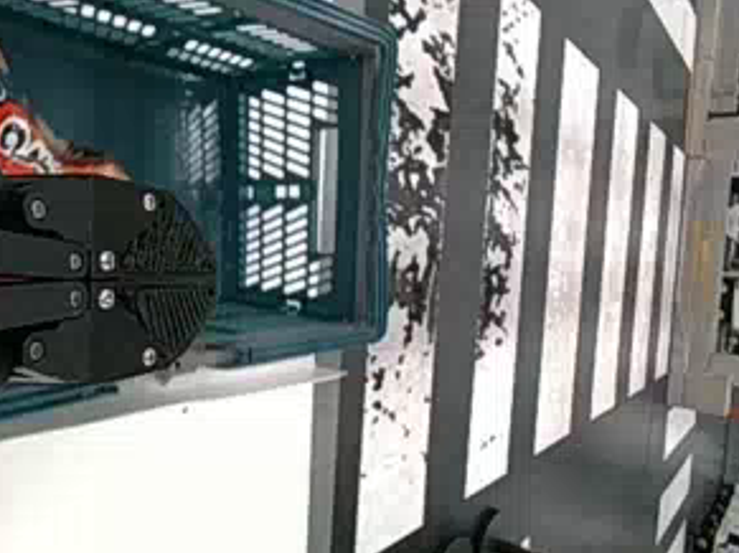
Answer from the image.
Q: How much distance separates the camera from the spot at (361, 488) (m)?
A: That's 1.83 m.
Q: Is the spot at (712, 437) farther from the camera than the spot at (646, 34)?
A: Yep
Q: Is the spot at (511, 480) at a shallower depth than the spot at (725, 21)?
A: Yep
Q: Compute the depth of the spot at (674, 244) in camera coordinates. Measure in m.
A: Around 5.31 m.
